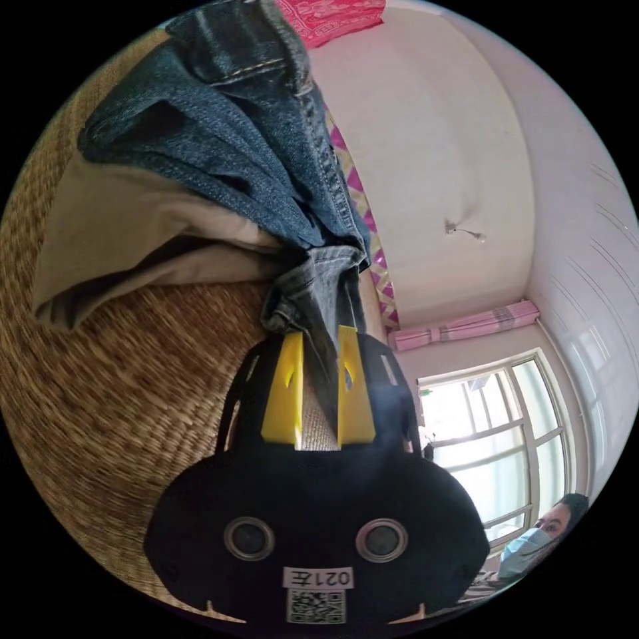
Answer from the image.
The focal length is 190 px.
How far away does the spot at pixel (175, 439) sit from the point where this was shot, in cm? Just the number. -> 13.1
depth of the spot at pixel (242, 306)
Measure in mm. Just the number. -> 249
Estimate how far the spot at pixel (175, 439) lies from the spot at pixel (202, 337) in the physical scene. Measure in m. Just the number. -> 0.118
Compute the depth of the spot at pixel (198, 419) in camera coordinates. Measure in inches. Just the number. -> 6.2
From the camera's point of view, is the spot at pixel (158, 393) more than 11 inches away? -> no
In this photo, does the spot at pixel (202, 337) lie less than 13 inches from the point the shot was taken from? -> yes
